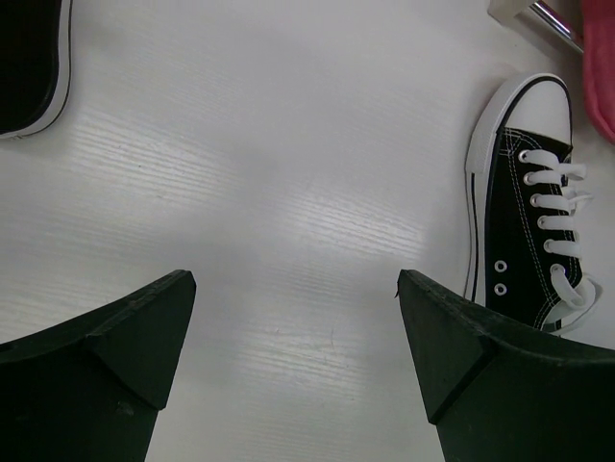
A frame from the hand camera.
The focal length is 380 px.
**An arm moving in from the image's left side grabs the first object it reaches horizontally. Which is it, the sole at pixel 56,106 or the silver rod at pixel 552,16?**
the sole

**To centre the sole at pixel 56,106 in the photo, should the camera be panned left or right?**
left

